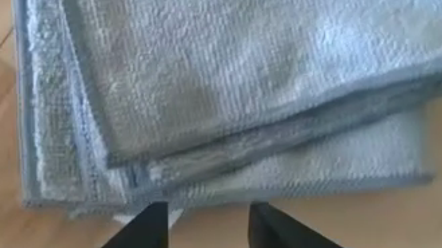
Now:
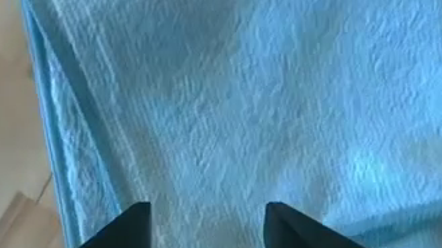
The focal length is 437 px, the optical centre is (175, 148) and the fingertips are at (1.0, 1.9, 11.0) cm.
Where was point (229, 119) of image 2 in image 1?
out of view
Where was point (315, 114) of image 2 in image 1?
out of view
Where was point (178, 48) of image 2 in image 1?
out of view
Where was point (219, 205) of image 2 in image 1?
[179, 60]
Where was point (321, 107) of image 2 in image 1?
out of view
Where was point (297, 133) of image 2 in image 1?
out of view
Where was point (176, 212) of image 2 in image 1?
[133, 60]
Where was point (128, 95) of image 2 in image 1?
out of view
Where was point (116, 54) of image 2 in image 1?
out of view
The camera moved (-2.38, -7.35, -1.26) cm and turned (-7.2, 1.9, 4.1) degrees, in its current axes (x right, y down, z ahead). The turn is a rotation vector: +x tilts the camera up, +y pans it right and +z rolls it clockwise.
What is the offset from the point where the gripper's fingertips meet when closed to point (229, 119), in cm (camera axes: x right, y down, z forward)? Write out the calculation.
Match in image 1: out of view, so can't triangulate
Estimated depth ≈ 16.2 cm
Right of the camera = (x - centre x) × depth / focal length = (229 - 175) × 16.2 / 437 = 2.0 cm
Down from the camera = (y - centre y) × depth / focal length = (119 - 148) × 16.2 / 437 = -1.1 cm
Offset = (right, down, depth) - fingertips = (2.0, -1.1, 16.2) - (1.0, 1.9, 11.0) = (1.0, -3.0, 5.2) cm
Between the fingers? no
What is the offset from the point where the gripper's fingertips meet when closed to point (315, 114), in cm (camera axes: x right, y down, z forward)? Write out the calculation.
Match in image 1: out of view, so can't triangulate
Estimated depth ≈ 16.5 cm
Right of the camera = (x - centre x) × depth / focal length = (315 - 175) × 16.5 / 437 = 5.3 cm
Down from the camera = (y - centre y) × depth / focal length = (114 - 148) × 16.5 / 437 = -1.3 cm
Offset = (right, down, depth) - fingertips = (5.3, -1.3, 16.5) - (1.0, 1.9, 11.0) = (4.3, -3.2, 5.5) cm
Between the fingers? no
